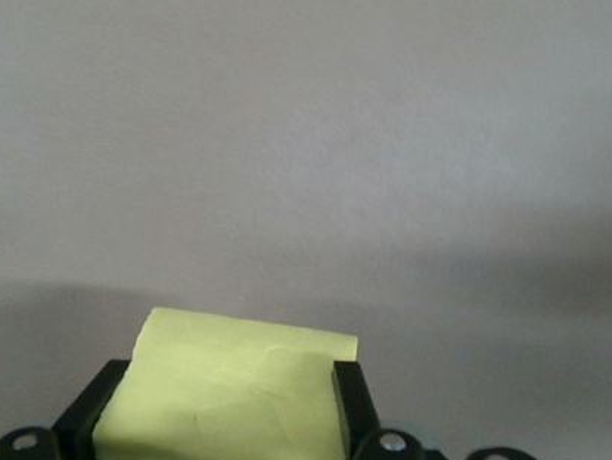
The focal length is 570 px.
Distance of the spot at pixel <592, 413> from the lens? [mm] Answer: It's 361 millimetres away.
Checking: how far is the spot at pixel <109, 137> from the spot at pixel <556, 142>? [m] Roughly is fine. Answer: Roughly 0.25 metres.
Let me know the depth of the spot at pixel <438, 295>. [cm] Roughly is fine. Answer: Roughly 33 centimetres.
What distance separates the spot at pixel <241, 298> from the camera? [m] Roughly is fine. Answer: It's 0.30 metres away.
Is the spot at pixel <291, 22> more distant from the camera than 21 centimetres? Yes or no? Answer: yes
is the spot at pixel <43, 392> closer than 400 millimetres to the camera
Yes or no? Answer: yes
